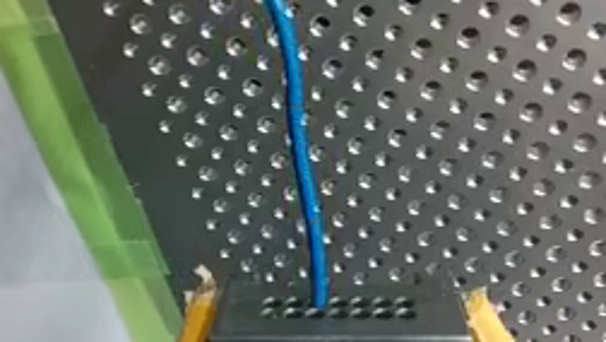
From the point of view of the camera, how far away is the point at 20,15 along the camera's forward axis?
1.133 ft

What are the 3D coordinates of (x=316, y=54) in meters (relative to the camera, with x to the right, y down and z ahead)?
(0.006, -0.052, 0.326)

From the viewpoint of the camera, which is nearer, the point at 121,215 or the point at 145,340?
the point at 121,215

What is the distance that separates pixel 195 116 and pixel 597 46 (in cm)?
18.3

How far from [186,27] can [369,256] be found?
147 mm

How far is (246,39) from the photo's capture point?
1.080ft

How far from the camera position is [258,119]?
349mm

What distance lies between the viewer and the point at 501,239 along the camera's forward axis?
0.357 m

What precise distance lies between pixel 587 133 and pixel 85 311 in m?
0.308

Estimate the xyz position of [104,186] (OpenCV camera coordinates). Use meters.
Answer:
(-0.105, 0.009, 0.389)

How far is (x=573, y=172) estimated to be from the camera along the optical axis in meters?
0.330

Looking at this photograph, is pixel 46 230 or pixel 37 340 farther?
pixel 37 340

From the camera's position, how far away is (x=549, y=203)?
0.341 metres

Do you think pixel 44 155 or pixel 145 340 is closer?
pixel 44 155

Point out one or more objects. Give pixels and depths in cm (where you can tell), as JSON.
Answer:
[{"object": "dark connector", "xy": [337, 319], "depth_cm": 11.5}, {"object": "blue cable", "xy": [294, 116]}]

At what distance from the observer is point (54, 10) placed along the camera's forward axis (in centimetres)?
34.0

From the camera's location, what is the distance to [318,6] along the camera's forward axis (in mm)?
314

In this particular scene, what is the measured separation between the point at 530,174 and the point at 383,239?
8.1cm
